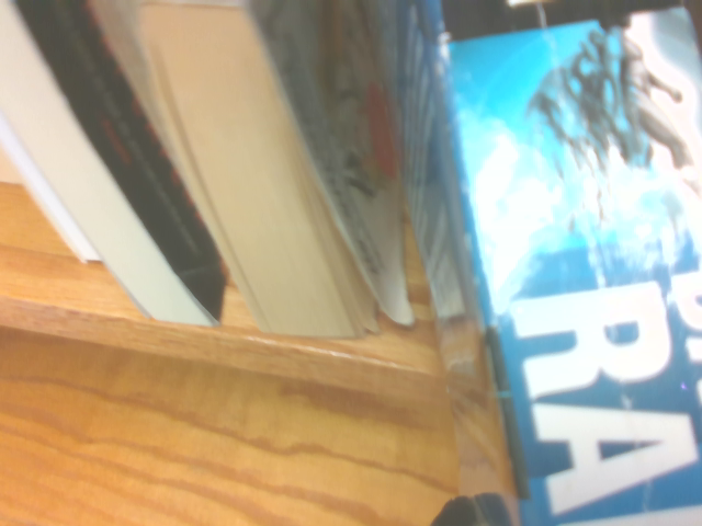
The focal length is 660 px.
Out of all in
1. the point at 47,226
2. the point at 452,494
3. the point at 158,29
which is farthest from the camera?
the point at 452,494

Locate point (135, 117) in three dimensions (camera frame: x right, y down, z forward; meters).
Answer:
(-0.054, -0.035, 0.166)

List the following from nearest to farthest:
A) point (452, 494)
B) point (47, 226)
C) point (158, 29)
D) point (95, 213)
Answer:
point (158, 29)
point (95, 213)
point (47, 226)
point (452, 494)

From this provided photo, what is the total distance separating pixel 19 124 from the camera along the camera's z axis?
0.152 m

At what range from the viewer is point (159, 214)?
17.9cm

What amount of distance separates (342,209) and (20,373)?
47.1 cm

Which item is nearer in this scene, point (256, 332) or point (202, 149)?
point (202, 149)

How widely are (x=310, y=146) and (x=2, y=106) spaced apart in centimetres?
6.8

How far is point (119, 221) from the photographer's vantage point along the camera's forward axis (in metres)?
0.172

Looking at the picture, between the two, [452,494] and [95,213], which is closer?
[95,213]

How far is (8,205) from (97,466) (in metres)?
0.335

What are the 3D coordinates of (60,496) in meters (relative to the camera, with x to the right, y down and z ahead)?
(-0.211, 0.175, 0.487)

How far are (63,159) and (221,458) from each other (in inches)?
15.53

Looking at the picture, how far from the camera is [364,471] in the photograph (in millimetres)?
508

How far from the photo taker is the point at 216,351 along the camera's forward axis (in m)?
0.209

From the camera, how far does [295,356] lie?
203 millimetres

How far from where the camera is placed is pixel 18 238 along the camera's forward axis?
21.8cm

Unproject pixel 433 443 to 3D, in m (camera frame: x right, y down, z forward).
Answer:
(0.064, 0.147, 0.525)

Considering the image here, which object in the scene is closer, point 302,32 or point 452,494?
point 302,32

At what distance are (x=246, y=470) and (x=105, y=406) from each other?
12.6 centimetres

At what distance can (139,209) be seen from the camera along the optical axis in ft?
0.564

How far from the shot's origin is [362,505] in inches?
19.38
